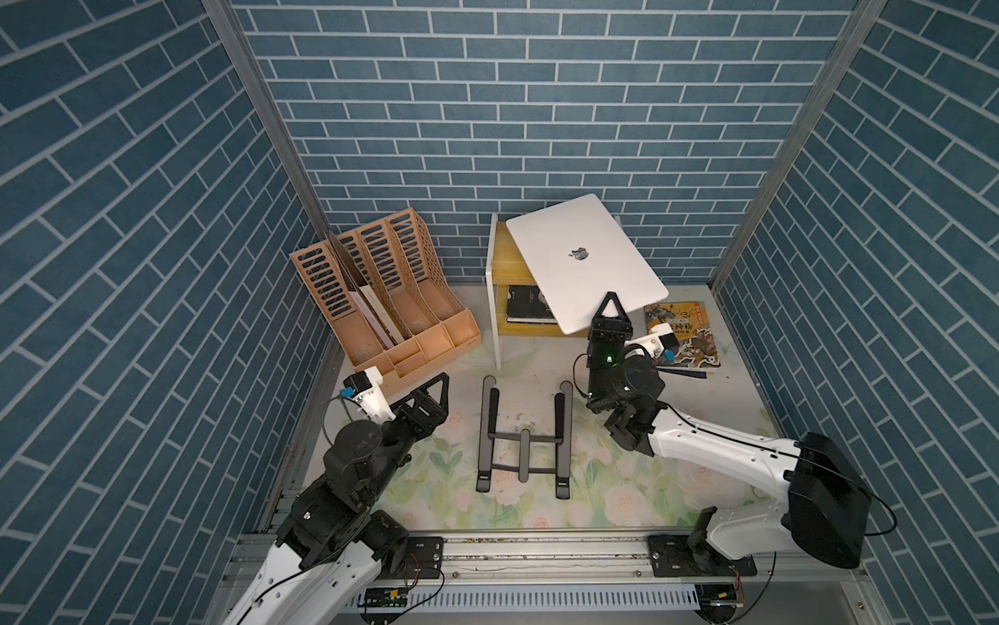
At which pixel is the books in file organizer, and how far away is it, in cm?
(387, 336), 93.8 cm
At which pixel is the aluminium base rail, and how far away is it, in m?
(584, 564), 0.746 m
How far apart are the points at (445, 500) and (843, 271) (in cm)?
95.7
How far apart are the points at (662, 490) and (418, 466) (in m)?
0.543
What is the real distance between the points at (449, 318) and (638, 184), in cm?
61.2
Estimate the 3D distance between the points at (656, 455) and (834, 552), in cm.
21.6
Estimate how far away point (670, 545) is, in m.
0.762
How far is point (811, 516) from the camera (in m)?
0.423
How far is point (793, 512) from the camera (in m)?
0.434
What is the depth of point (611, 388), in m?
0.561
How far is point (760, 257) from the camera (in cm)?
105.8
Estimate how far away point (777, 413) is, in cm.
99.8
